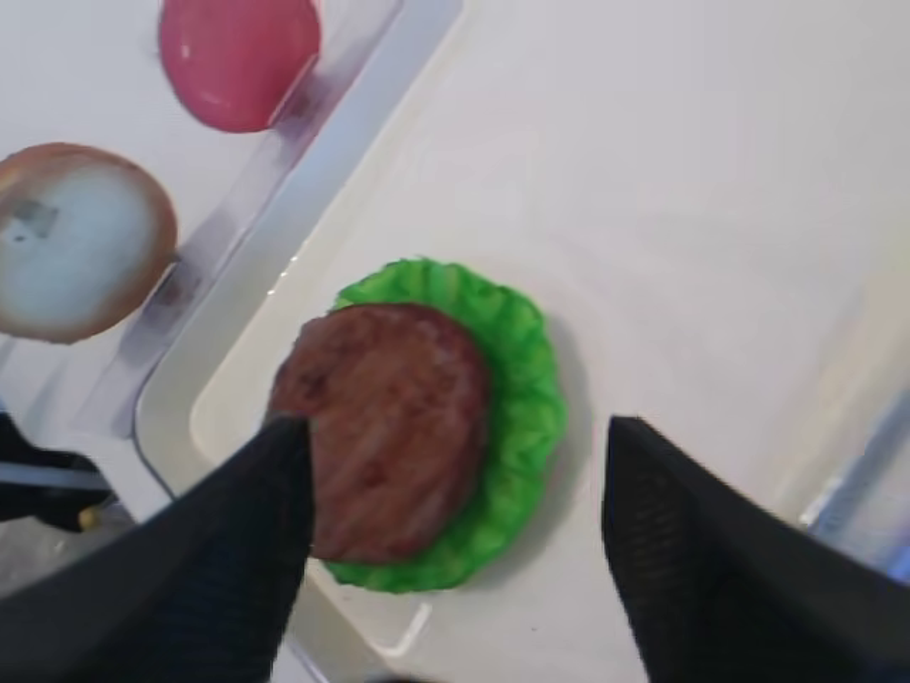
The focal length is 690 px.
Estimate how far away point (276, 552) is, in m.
0.101
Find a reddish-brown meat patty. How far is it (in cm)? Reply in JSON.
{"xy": [390, 380], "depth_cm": 22.8}
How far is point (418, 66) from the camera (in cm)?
32.0
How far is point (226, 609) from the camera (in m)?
0.081
